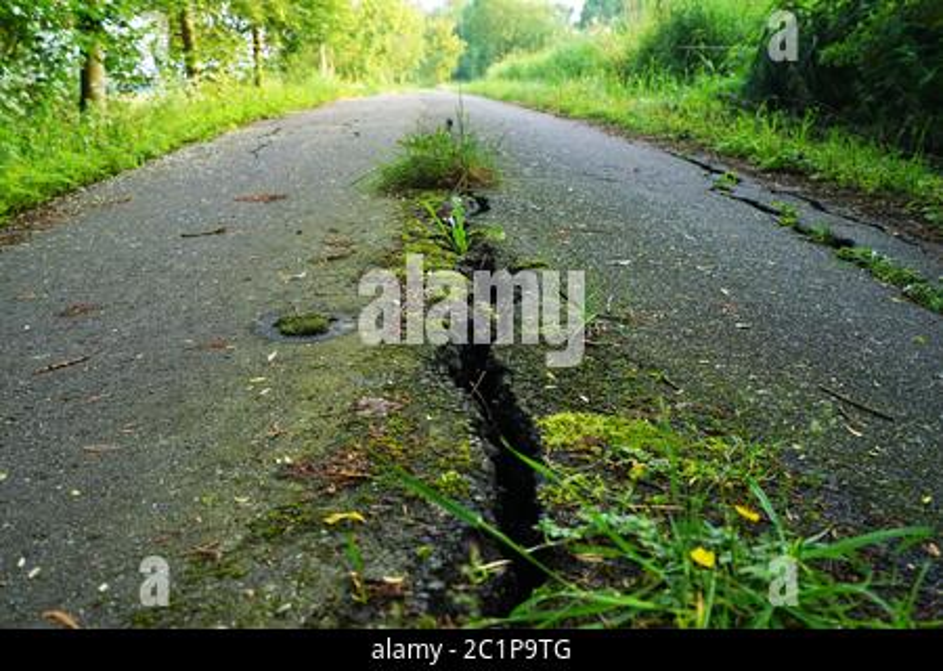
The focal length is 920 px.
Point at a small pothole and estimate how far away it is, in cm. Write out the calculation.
Location: (302, 328)
Edge pixels: (256, 328), (353, 326)
Span in the image = sqrt((353 - 256)**2 + (328 - 326)**2) = 97 px
True span ~ 18.8 cm
Distance = focal length * true span / span in the image = 920 * 18.8 / 97 = 178.3 cm
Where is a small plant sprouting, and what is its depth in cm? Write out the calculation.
Location: (451, 223)
Edge pixels: (428, 200), (466, 252)
Span in the image = sqrt((466 - 428)**2 + (252 - 200)**2) = 64 px
True span ~ 16.3 cm
Distance = focal length * true span / span in the image = 920 * 16.3 / 64 = 234.3 cm
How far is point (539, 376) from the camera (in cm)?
162.5
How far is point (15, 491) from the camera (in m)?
1.379
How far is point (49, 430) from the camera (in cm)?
151.8
